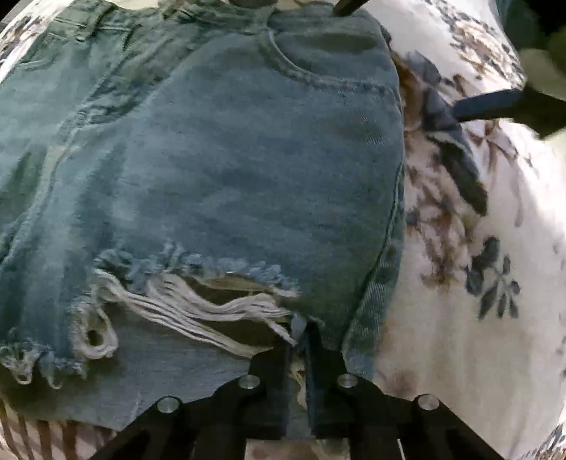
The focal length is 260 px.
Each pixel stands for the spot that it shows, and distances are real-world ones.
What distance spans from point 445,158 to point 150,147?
0.732 ft

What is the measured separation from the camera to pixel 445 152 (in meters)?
0.194

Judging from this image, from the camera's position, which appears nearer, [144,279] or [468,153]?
[144,279]

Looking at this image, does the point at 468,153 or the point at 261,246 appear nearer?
the point at 261,246

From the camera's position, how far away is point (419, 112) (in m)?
0.200

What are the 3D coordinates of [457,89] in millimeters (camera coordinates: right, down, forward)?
(188, -163, 212)

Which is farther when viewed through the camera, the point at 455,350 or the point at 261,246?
the point at 455,350

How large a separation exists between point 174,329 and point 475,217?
0.240 m

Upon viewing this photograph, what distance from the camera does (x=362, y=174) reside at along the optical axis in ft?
0.421

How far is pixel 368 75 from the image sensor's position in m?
0.136

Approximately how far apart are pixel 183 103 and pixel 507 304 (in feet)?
1.008

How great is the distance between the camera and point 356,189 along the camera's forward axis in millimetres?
127

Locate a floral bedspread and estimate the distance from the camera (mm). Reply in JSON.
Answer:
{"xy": [484, 312], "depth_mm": 171}

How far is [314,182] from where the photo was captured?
12.5 centimetres

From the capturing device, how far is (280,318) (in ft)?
0.369

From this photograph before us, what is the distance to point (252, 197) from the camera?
12.3 cm

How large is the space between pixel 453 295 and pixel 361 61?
184 mm

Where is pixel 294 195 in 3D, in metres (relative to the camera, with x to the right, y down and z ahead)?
(0.006, -0.017, 0.124)
